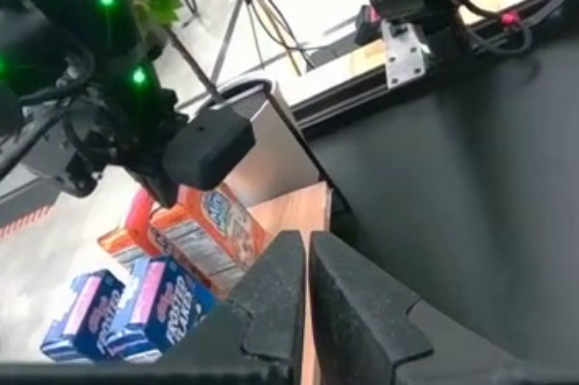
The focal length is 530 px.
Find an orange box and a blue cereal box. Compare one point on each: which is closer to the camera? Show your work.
Orange box: pixel (210, 226), depth ≈ 48.7 cm
Blue cereal box: pixel (166, 302), depth ≈ 39.8 cm
Compare the depths: 39.8 < 48.7
Closer: blue cereal box
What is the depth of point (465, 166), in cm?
53.5
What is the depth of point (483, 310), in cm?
41.9
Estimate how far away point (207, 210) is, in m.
0.490
